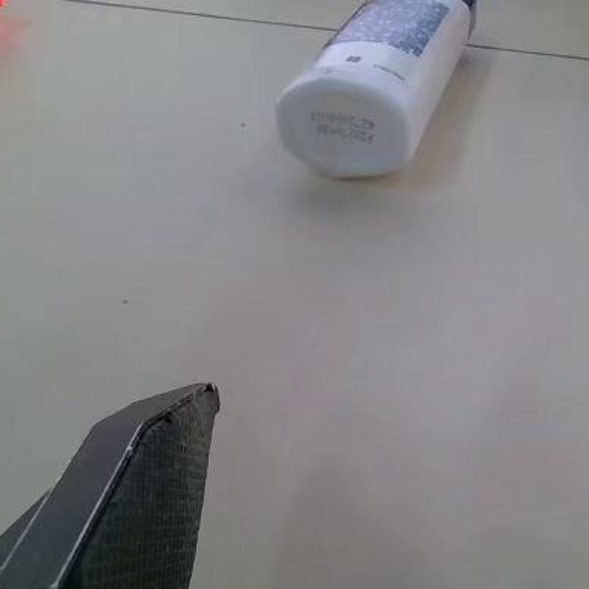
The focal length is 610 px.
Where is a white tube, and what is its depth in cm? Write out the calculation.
Pixel: (353, 115)
Endpoints: (324, 51), (436, 103)
Size in pixels = sqrt((436 - 324)**2 + (103 - 51)**2) = 123 px
Actual size ~ 4.2 cm
Distance from the camera = focal length * actual size / size in pixels = 610 * 4.2 / 123 = 20.8 cm
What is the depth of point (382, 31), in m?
0.208
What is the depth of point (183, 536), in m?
0.080
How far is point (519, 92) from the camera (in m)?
0.253
